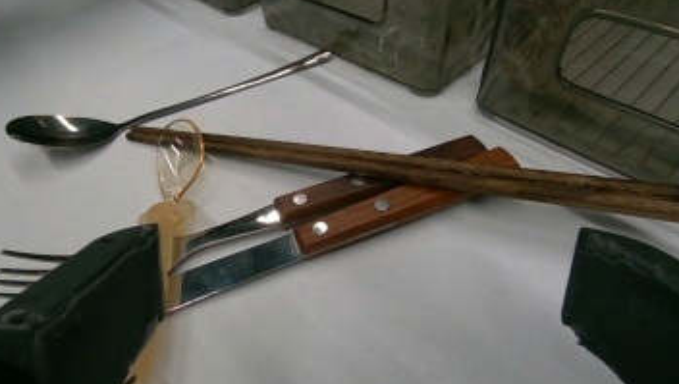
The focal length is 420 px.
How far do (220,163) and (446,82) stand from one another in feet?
0.424

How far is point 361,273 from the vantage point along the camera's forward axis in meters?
0.160

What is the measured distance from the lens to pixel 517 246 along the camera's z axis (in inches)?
6.47

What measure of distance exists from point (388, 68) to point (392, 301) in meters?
0.141

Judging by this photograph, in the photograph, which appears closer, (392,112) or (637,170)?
(637,170)

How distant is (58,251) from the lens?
0.570 feet

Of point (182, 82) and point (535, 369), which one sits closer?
point (535, 369)

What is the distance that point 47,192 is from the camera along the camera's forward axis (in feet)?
0.656

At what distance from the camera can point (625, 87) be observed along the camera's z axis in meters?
0.218

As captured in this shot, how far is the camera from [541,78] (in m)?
0.188

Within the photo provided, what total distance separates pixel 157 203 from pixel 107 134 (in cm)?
6.5

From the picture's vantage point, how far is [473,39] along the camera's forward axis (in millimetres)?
234

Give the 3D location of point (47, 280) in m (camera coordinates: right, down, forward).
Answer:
(-0.045, 0.014, 0.062)

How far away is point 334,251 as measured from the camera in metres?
0.167

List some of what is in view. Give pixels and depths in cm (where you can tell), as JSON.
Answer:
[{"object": "metal spoon", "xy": [64, 128], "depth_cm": 21.3}, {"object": "pale plastic utensil", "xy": [164, 228]}, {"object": "wood-handled fork", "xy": [230, 228], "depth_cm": 17.4}]

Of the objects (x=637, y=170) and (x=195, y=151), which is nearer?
(x=637, y=170)

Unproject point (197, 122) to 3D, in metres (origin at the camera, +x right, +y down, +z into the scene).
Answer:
(-0.079, -0.039, 0.231)

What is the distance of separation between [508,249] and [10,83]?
0.324m
